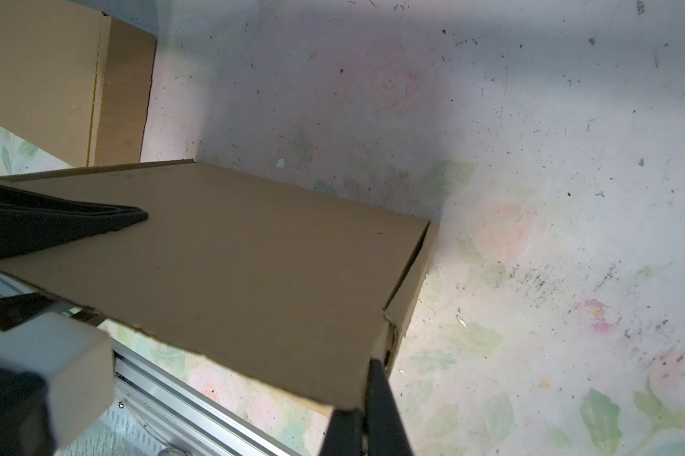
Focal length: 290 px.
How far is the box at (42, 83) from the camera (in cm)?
34.0
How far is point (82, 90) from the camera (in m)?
0.318
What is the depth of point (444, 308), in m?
0.273
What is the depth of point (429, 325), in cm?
28.0
